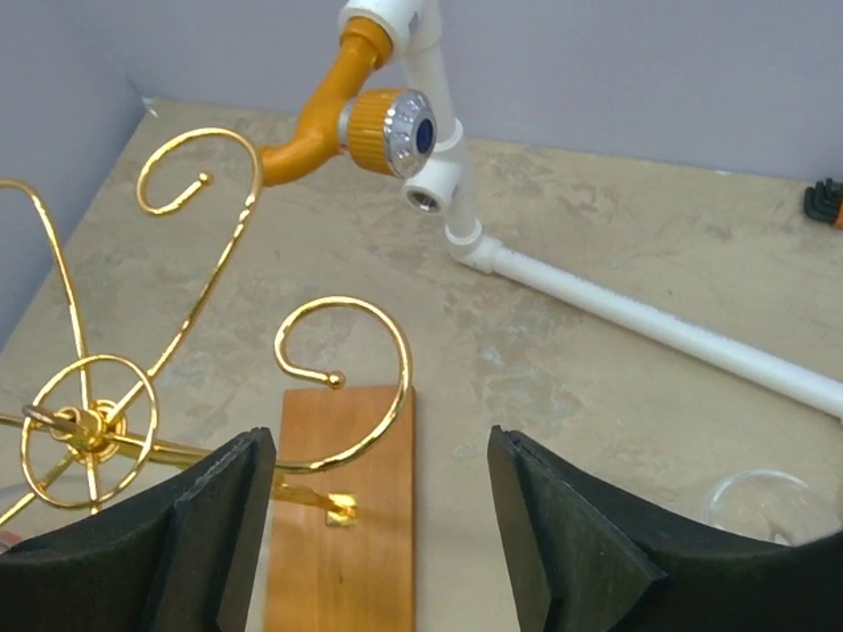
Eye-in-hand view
Would the orange tap be cut away before the middle if you cropped the photo bit by bit from its right side?
A. no B. yes
A.
In a horizontally flipped, selfie-style version of this photo, is the orange tap on the left or right?
A. right B. left
A.
